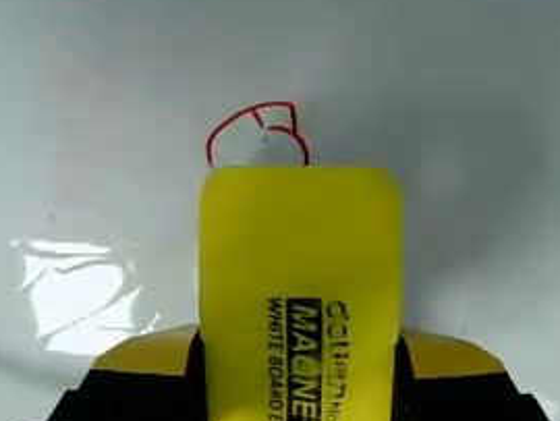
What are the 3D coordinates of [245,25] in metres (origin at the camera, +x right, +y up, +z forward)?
(-0.012, 0.063, 0.140)

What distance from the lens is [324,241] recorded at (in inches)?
3.91

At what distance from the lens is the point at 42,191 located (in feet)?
0.48

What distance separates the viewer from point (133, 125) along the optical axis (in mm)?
143

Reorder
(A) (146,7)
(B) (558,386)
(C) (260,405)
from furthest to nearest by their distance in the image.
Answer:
1. (B) (558,386)
2. (A) (146,7)
3. (C) (260,405)

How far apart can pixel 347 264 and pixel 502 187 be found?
0.287ft

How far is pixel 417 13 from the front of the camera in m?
0.14

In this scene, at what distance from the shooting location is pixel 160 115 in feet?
0.47

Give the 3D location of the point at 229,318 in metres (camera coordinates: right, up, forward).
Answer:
(-0.012, -0.025, 0.098)

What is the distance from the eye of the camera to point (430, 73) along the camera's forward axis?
0.471 feet

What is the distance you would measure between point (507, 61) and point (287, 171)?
10.6 centimetres

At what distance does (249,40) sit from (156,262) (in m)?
0.08

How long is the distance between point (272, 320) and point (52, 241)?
0.319ft

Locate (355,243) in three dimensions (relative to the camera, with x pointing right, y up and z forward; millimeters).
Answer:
(17, -8, 99)

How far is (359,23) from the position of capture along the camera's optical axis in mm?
140

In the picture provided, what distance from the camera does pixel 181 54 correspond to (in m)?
0.14

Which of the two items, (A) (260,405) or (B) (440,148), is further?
(B) (440,148)

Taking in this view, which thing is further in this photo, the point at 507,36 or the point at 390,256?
the point at 507,36

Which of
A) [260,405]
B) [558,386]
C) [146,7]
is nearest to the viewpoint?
[260,405]

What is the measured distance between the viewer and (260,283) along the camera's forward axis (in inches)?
3.89

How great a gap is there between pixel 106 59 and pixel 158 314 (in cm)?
9.3

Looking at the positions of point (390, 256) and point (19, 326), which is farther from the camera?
point (19, 326)

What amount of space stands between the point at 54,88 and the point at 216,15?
0.215ft
